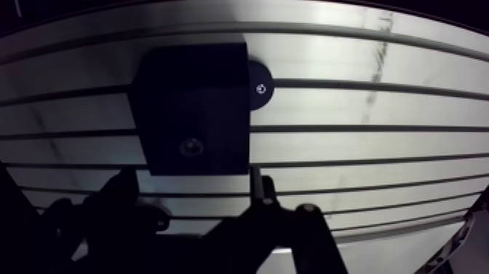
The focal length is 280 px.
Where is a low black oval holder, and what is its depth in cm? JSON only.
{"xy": [199, 86], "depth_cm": 16.1}
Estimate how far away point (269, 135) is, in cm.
27.2
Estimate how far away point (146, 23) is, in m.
0.193
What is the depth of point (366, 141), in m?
0.281
